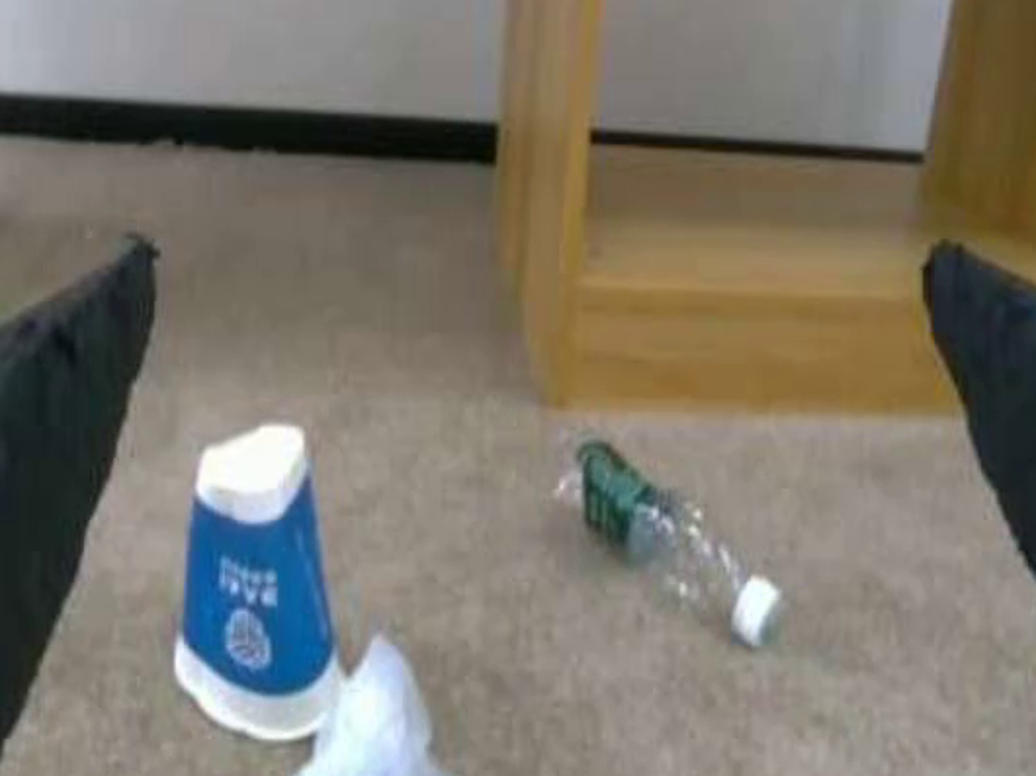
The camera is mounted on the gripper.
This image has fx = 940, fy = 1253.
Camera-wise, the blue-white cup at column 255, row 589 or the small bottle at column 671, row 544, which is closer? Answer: the blue-white cup
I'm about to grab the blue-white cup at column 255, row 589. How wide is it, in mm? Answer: 81 millimetres
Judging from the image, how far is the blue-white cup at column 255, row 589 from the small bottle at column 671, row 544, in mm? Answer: 287 millimetres
